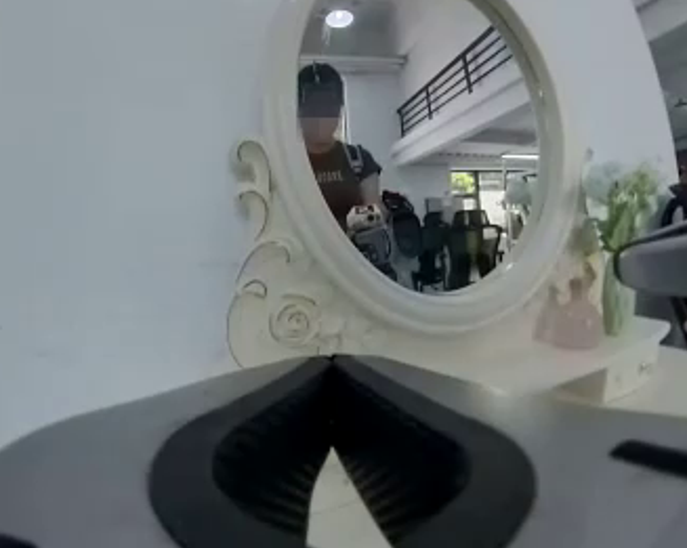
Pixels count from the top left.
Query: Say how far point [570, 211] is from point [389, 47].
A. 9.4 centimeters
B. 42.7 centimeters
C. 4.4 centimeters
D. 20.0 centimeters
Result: B
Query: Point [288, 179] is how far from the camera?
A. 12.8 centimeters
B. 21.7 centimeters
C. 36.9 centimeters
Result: C
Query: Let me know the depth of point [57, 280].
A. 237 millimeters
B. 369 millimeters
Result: B
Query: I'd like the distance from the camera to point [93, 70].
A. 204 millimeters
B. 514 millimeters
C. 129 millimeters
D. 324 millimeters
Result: D
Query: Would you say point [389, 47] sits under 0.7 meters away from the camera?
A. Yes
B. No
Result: A
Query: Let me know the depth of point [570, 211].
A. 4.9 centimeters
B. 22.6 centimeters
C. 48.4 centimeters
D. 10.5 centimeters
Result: C
